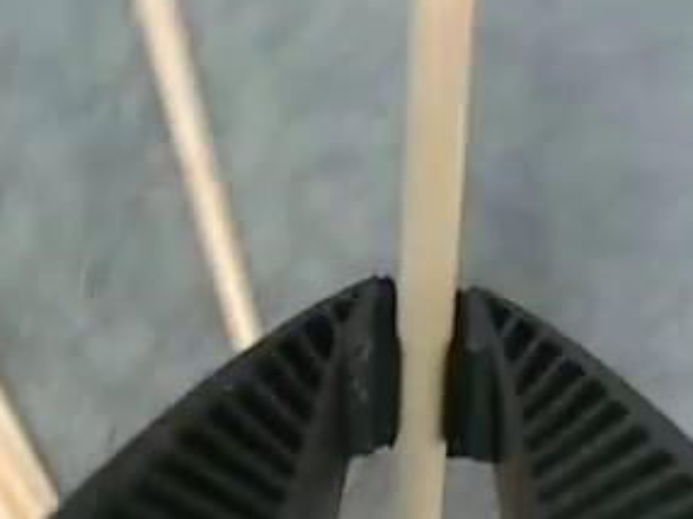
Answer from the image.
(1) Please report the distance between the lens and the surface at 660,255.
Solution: 36.8 centimeters.
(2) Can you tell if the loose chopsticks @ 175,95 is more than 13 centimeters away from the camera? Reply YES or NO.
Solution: YES.
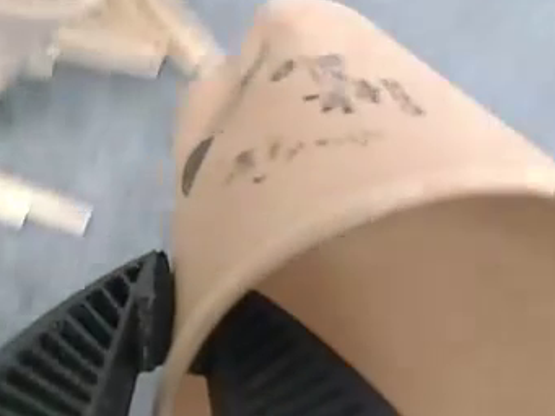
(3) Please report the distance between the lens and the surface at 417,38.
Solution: 47.4 centimeters.
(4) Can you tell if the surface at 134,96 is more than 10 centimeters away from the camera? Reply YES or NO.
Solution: YES.
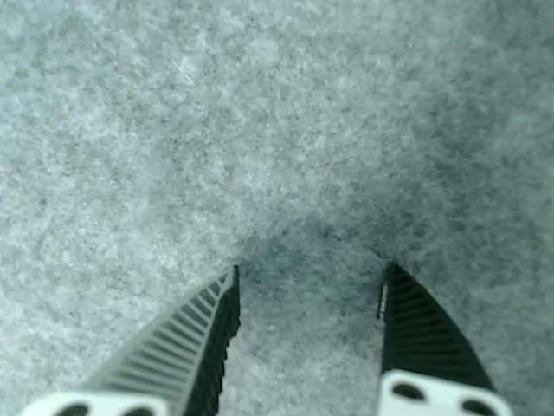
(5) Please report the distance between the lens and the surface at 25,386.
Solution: 14.0 centimeters.
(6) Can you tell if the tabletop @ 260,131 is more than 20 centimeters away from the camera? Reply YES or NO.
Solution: NO.
